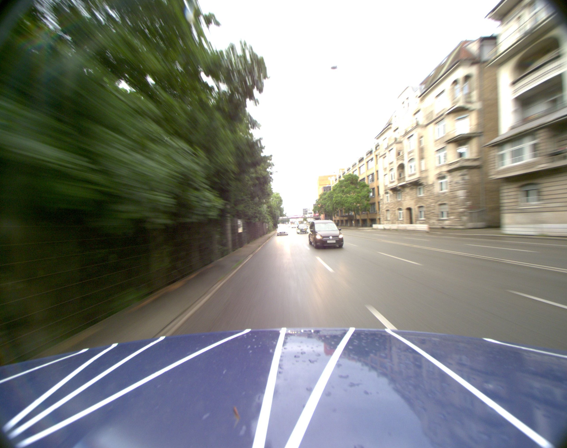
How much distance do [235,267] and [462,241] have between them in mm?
14959

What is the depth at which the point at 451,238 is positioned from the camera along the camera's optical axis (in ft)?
52.4

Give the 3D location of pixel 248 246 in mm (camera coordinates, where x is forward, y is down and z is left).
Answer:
(14914, 1706, 2598)

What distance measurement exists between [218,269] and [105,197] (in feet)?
16.4

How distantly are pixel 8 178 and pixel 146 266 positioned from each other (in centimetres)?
365

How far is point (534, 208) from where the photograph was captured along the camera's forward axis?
1564 centimetres

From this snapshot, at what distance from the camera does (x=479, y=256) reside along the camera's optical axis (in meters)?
8.25

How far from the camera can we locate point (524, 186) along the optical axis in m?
16.5

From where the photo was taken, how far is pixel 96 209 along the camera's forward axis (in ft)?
9.62

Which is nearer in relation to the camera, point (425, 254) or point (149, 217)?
point (149, 217)

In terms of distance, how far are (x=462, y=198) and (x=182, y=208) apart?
2787cm

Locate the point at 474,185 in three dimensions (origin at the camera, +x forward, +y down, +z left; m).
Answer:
(21.84, -4.15, -20.61)

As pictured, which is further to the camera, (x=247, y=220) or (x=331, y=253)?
(x=247, y=220)

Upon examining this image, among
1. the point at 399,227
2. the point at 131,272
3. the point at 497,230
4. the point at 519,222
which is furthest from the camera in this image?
the point at 399,227

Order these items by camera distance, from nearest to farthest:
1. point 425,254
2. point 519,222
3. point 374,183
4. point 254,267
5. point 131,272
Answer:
point 131,272 < point 254,267 < point 425,254 < point 519,222 < point 374,183

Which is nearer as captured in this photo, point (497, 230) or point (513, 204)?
point (513, 204)

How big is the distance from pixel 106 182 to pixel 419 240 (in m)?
17.7

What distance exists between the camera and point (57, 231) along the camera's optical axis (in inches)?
106

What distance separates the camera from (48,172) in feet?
6.40

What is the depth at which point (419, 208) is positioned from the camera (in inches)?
1161

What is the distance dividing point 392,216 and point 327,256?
31.9 m

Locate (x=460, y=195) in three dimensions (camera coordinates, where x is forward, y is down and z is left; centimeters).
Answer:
(2220, -307, -1946)

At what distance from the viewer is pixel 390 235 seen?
69.7 ft
